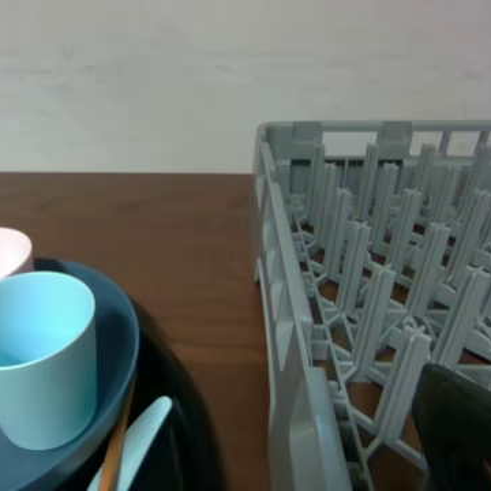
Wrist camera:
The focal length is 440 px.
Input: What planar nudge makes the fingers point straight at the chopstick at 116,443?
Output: left 4.0 cm / down 12.4 cm
